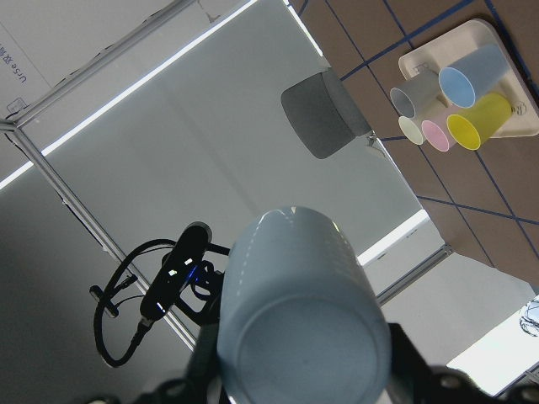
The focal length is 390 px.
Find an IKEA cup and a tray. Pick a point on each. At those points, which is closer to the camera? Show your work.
IKEA cup: pixel (413, 97), depth ≈ 77.7 cm
Tray: pixel (476, 33), depth ≈ 62.5 cm
Comparison: 62.5 < 77.7
Closer: tray
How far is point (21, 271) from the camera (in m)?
2.15
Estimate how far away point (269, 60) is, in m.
2.12
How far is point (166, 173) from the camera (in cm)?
215.8
